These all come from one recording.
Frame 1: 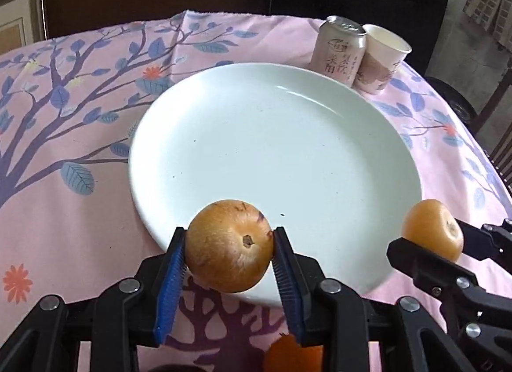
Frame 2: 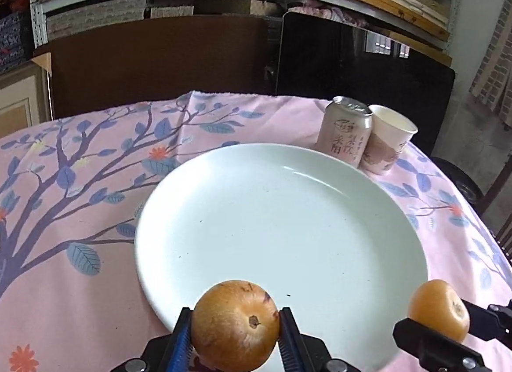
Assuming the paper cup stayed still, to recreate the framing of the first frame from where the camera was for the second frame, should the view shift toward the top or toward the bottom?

toward the bottom

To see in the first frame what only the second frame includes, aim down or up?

up

